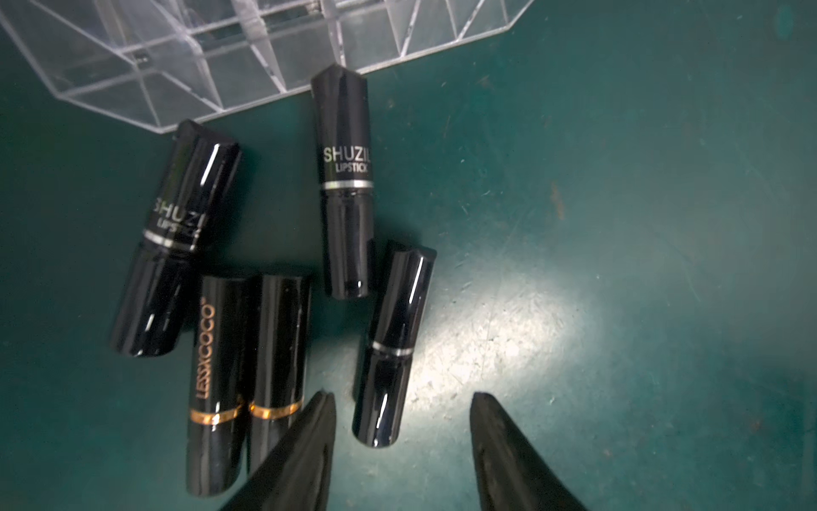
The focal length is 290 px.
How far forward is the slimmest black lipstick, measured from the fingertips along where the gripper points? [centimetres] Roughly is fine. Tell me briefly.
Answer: Close to 2 centimeters.
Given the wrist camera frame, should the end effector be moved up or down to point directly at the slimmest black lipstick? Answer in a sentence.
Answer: Head up to aim at the slimmest black lipstick.
